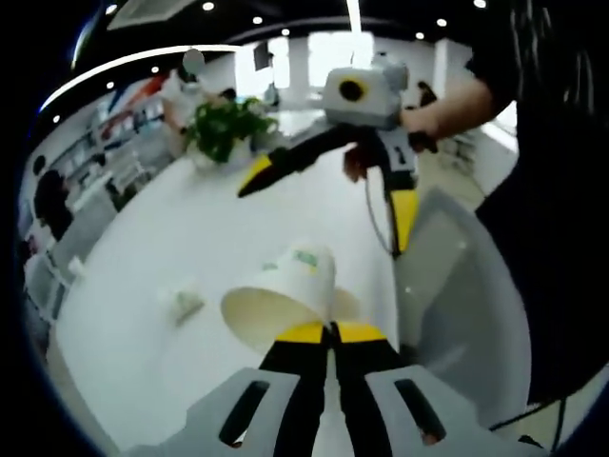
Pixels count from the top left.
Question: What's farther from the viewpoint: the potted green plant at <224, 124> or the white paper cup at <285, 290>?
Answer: the potted green plant

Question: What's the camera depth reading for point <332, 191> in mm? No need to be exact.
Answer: approx. 592 millimeters

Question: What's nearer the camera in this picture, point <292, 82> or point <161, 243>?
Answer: point <161, 243>

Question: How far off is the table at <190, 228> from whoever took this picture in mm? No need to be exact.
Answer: approx. 493 millimeters

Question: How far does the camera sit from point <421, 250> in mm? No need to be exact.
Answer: approx. 376 millimeters

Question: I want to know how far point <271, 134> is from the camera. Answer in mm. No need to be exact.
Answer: approx. 745 millimeters

